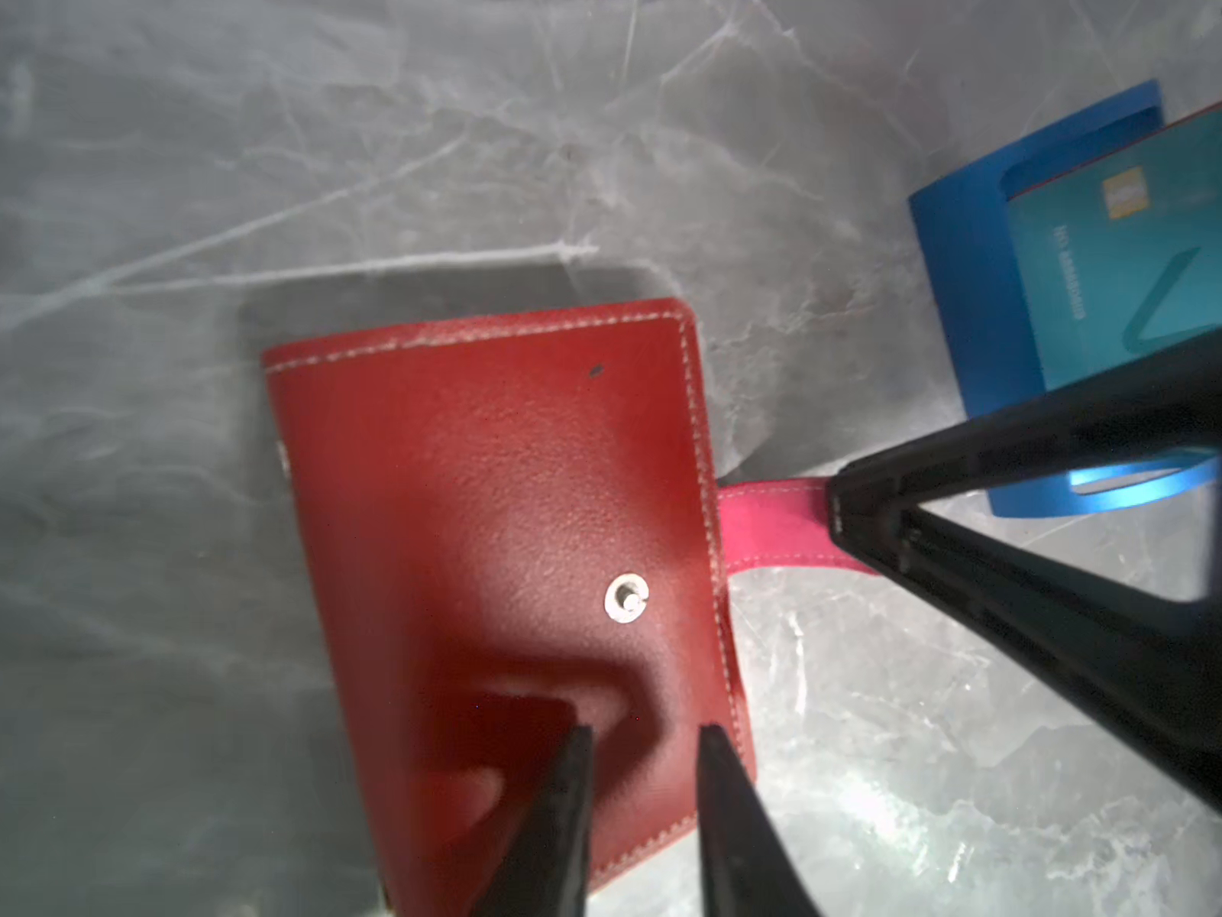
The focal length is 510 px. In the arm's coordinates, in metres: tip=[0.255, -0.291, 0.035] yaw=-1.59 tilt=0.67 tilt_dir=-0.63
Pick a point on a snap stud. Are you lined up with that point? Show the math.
Snap stud: at (627, 597)
Going straight down, the gripper lands at: (648, 757)
Error right in the image: about -0.003 m
Error up in the image: about 0.027 m
Image right, in the arm's axes = (cos(yaw), sin(yaw)) = (cos(-1.59), sin(-1.59)) = (-0.019, -1.000)
Image up, in the arm's axes = (-sin(yaw), cos(yaw)) = (1.000, -0.019)
Move = error right * image right + error up * image up = -0.003 * (-0.019, -1.000) + 0.027 * (1.000, -0.019) = (0.027, 0.002) m
Target = tip + move = (0.255, -0.291) + (0.027, 0.002) = (0.282, -0.289) m
Length of the move = sqrt(0.027^2 + 0.002^2) = 0.027 m
Lined up (within 0.02 m)? 0.027 >= 0.02, so no
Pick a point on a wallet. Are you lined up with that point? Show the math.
Wallet: at (501, 516)
Going straight down, the gripper lands at: (648, 757)
Error right in the image: about -0.027 m
Error up in the image: about 0.041 m
Image right, in the arm's axes = (cos(yaw), sin(yaw)) = (cos(-1.59), sin(-1.59)) = (-0.019, -1.000)
Image up, in the arm's axes = (-sin(yaw), cos(yaw)) = (1.000, -0.019)
Move = error right * image right + error up * image up = -0.027 * (-0.019, -1.000) + 0.041 * (1.000, -0.019) = (0.042, 0.026) m
Target = tip + move = (0.255, -0.291) + (0.042, 0.026) = (0.297, -0.265) m
Length of the move = sqrt(0.042^2 + 0.026^2) = 0.049 m
Lined up (within 0.02 m)? 0.049 >= 0.02, so no
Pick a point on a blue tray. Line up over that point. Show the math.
Blue tray: at (969, 302)
Going straight down, the gripper lands at: (648, 757)
Error right in the image: about 0.113 m
Error up in the image: about 0.100 m
Image right, in the arm's axes = (cos(yaw), sin(yaw)) = (cos(-1.59), sin(-1.59)) = (-0.019, -1.000)
Image up, in the arm's axes = (-sin(yaw), cos(yaw)) = (1.000, -0.019)
Move = error right * image right + error up * image up = 0.113 * (-0.019, -1.000) + 0.100 * (1.000, -0.019) = (0.098, -0.115) m
Target = tip + move = (0.255, -0.291) + (0.098, -0.115) = (0.353, -0.406) m
Length of the move = sqrt(0.098^2 + (-0.115)^2) = 0.151 m
Lined up before moving (within 0.02 m)? 0.151 >= 0.02, so no
